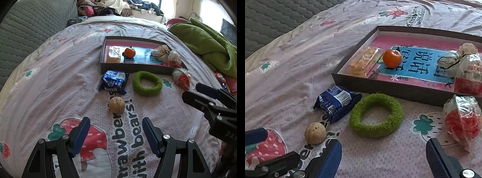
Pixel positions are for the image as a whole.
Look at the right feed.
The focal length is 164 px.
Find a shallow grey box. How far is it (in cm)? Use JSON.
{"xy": [413, 97], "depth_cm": 25.3}
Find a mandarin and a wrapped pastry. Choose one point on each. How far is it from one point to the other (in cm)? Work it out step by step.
Mandarin: at (392, 58), depth ≈ 31.0 cm
Wrapped pastry: at (364, 60), depth ≈ 31.6 cm
Offset in the image plane ≈ 5.6 cm
Depth offset = 31.6 − 31.0 = 0.6 cm
Distance = √(offset in the image plane² + depth offset²) = √(5.6² + 0.6²) = 5.6 cm
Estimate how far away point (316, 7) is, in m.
0.83
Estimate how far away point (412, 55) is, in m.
0.35
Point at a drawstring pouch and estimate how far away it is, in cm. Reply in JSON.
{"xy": [452, 62], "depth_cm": 28.1}
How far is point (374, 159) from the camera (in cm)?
18.7
